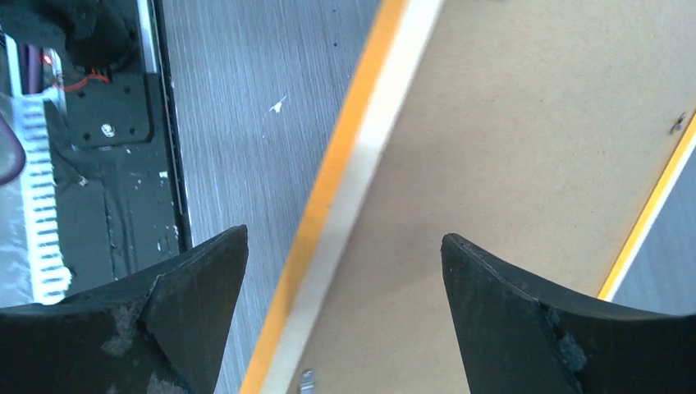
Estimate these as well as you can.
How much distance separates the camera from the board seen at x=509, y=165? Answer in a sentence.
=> From where the picture was taken, the board seen at x=509, y=165 is about 19.4 centimetres away.
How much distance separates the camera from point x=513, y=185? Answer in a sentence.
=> From where the picture was taken, point x=513, y=185 is about 20.3 centimetres away.
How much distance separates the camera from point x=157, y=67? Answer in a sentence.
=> From where the picture was taken, point x=157, y=67 is about 34.9 centimetres away.
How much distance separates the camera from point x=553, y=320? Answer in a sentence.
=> From where the picture was taken, point x=553, y=320 is about 6.9 centimetres away.
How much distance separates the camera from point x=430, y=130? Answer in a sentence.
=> From where the picture was taken, point x=430, y=130 is about 15.5 centimetres away.
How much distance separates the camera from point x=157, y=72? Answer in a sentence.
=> From where the picture was taken, point x=157, y=72 is about 34.8 centimetres away.
